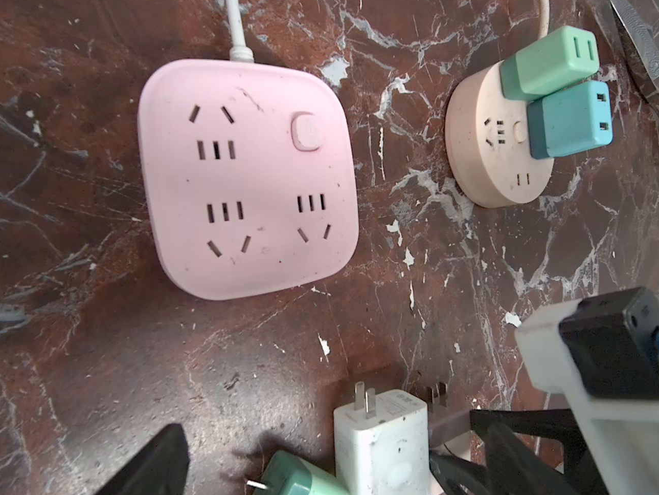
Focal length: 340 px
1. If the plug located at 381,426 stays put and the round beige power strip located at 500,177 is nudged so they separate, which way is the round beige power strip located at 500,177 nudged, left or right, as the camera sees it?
Right.
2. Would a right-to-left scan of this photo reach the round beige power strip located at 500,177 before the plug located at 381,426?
Yes.
